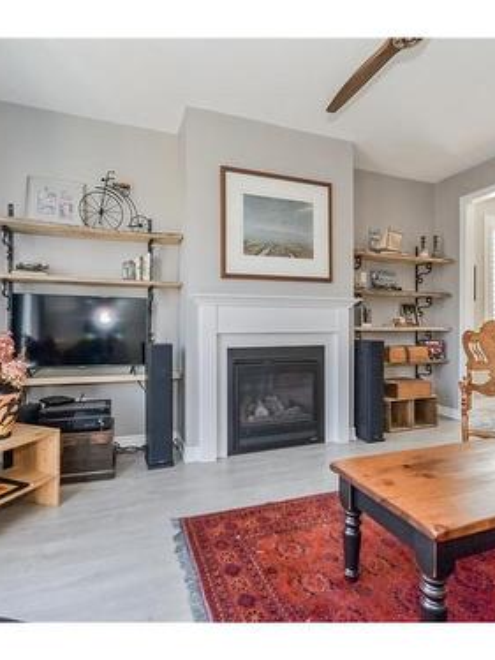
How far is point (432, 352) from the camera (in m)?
4.28
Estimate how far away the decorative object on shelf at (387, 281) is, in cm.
418.4
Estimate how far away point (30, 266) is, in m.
2.74
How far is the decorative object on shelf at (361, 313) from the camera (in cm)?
405.1
